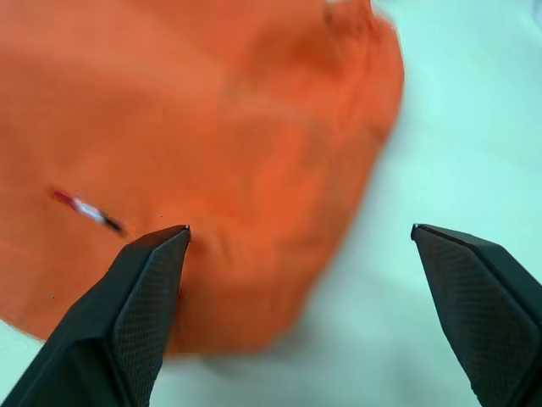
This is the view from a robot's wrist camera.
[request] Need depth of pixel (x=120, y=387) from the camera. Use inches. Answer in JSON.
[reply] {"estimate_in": 2.4}
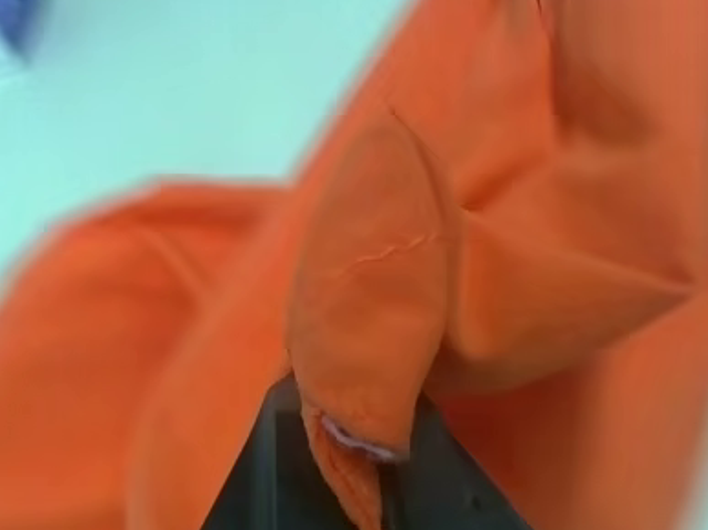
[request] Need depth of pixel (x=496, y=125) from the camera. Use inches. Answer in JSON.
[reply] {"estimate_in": 4.8}
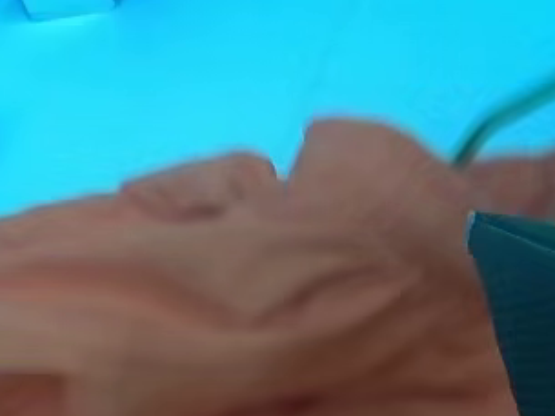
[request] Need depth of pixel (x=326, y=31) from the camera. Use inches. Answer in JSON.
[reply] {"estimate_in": 20.2}
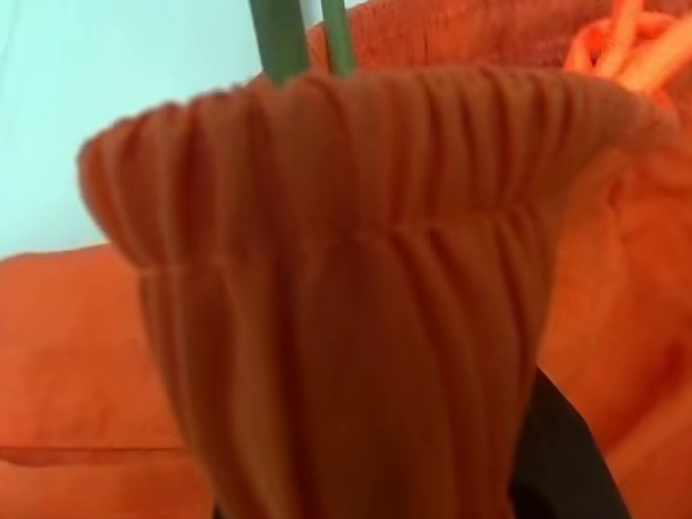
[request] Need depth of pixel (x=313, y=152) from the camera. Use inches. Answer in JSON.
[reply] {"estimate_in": 2.1}
